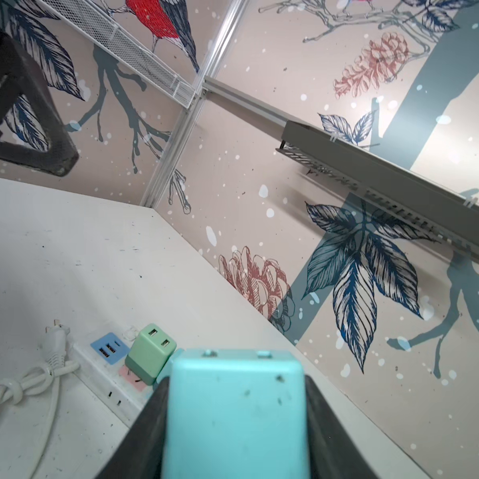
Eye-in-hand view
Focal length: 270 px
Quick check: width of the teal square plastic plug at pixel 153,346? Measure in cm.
Close to 4.2 centimetres.

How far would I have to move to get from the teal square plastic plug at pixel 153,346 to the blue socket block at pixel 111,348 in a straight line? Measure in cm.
Roughly 6.4 centimetres.

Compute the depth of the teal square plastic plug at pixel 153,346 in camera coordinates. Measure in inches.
Depth: 11.3 inches.

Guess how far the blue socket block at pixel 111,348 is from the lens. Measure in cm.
It's 31.2 centimetres away.

